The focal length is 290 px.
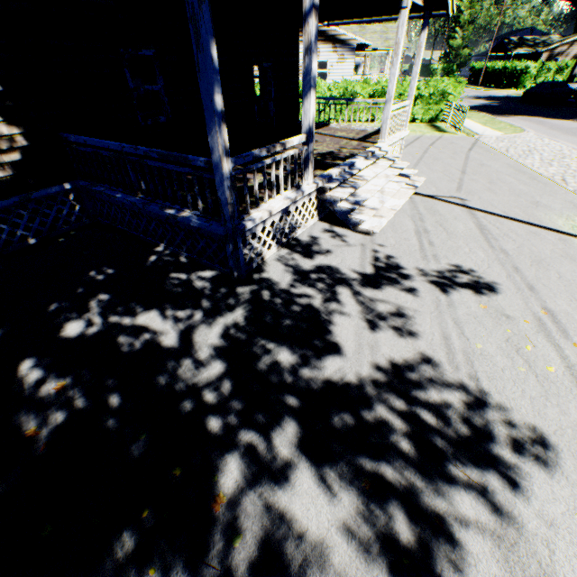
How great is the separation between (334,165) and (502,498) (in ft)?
24.6

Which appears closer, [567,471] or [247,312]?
[567,471]

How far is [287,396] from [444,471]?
1760 millimetres

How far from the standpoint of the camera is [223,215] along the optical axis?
466 cm

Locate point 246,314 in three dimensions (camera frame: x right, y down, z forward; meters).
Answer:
(-0.68, 0.42, 4.68)

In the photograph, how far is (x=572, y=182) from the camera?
9383mm

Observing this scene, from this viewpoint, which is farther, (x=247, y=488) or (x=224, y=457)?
(x=224, y=457)

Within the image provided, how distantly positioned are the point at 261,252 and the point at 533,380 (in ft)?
16.0

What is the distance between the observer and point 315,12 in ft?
15.5

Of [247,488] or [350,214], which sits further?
[350,214]

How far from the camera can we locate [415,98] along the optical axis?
728 inches

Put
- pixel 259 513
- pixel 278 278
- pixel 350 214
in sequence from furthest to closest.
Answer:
pixel 350 214 > pixel 278 278 > pixel 259 513

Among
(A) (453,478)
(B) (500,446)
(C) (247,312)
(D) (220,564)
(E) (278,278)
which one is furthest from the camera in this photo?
(E) (278,278)

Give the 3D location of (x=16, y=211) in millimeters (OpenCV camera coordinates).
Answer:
(-5922, -1679, 6285)

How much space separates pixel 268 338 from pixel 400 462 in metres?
2.21

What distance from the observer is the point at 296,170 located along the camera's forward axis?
5895 mm

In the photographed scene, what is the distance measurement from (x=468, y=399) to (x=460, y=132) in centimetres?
1753

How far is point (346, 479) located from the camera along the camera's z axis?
2.79 m

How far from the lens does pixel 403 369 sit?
379cm

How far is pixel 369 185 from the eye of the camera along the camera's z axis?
780 centimetres

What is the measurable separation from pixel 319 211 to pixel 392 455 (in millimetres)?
6277

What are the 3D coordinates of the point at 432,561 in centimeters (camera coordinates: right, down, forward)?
(116, 220, 232)

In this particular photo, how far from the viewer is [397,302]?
485cm
